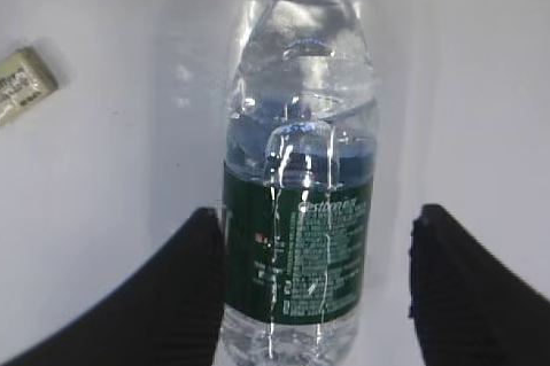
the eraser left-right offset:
Left: 13 cm
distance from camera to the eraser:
24 cm
